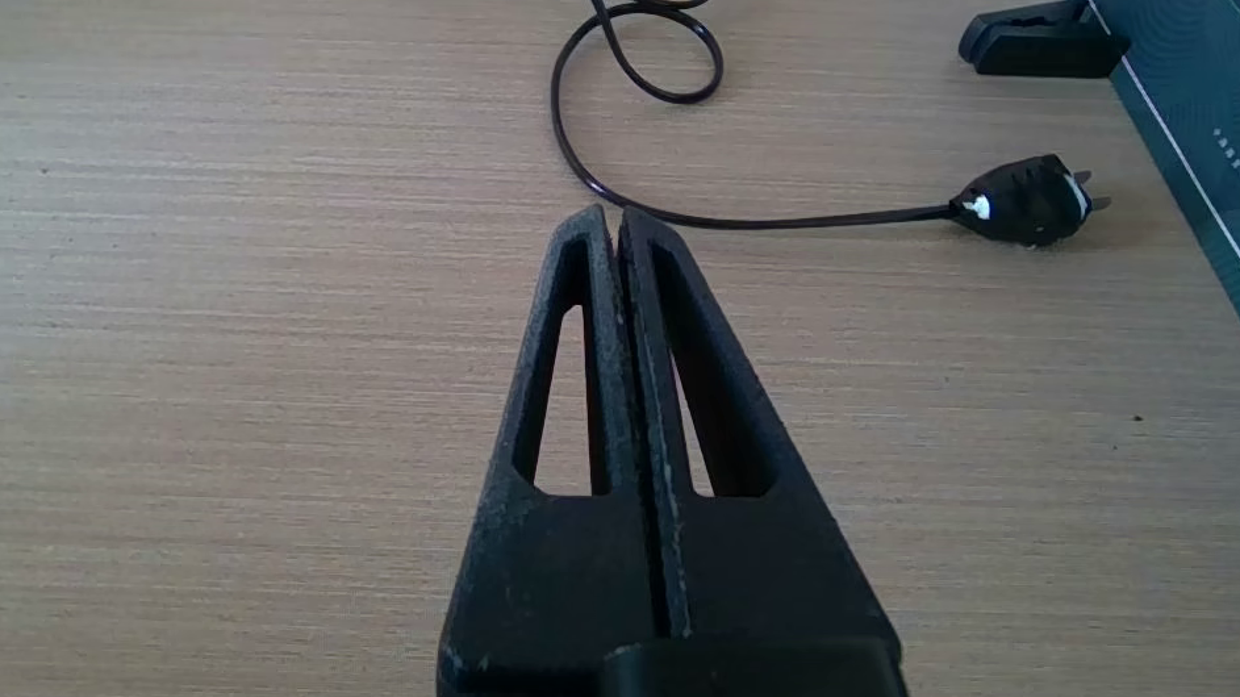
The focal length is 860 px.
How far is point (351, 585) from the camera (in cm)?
22.9
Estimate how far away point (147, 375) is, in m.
0.27
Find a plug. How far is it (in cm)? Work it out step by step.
Position in the image: (1027, 204)
Edge pixels: (1008, 163), (1048, 243)
Apparent size = √((1048 − 1008)² + (243 − 163)²) = 89 px
True size ≈ 3.2 cm
Depth = focal length × true size ÷ apparent size = 860 × 3.2 ÷ 89 = 30.9 cm
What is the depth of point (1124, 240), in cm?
31.6
